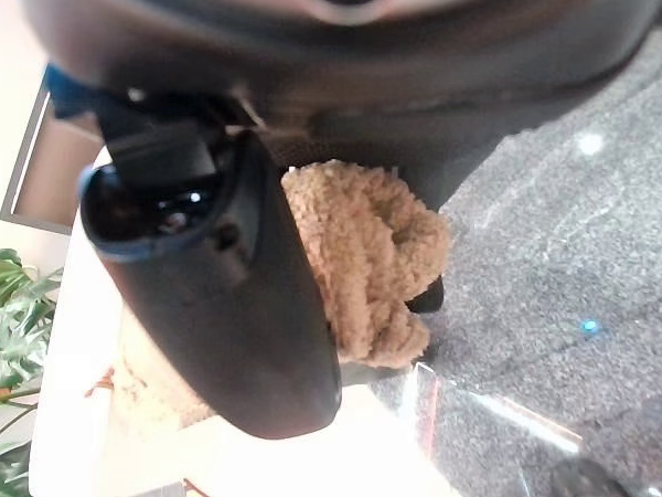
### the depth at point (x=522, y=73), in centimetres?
5.0 cm

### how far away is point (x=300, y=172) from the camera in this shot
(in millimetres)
82 mm

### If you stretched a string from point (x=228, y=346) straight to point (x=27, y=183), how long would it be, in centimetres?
149.6 cm

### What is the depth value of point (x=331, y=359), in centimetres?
8.6 cm

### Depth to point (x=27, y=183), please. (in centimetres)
115.0 cm

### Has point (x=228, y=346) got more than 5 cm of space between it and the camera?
Yes

